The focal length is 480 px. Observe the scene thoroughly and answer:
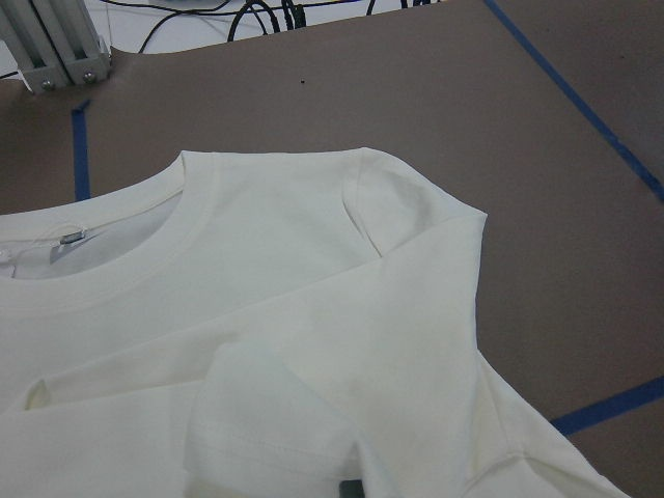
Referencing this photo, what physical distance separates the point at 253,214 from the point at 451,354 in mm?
163

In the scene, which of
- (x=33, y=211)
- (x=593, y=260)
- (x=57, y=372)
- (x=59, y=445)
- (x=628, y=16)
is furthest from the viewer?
(x=628, y=16)

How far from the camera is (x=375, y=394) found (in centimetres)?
26.5

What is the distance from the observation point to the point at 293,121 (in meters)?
0.39

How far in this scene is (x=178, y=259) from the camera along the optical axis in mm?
315

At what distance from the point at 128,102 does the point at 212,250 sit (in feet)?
0.57

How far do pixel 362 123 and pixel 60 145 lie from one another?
0.24 m

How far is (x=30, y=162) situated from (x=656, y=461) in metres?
0.45

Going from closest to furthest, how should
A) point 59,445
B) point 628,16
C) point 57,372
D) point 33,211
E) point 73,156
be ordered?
1. point 59,445
2. point 57,372
3. point 33,211
4. point 73,156
5. point 628,16

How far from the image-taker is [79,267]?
0.31 metres

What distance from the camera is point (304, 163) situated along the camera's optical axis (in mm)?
361

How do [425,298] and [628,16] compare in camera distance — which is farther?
[628,16]

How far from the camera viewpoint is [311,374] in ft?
0.89

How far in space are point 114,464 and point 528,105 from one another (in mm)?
392

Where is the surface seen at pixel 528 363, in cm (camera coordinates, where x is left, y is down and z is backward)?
(-11.3, 6.4, -27.8)

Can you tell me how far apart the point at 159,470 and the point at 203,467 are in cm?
3.1

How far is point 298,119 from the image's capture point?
392 mm

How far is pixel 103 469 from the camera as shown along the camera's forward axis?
9.54 inches

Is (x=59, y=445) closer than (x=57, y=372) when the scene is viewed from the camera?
Yes

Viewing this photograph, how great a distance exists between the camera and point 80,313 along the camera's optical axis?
0.29 metres

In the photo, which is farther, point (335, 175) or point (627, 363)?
point (335, 175)

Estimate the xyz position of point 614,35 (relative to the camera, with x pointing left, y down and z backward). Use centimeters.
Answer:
(-27.0, -20.7, -45.9)

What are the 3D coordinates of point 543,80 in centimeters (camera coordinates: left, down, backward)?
(-18.4, -15.0, -42.2)
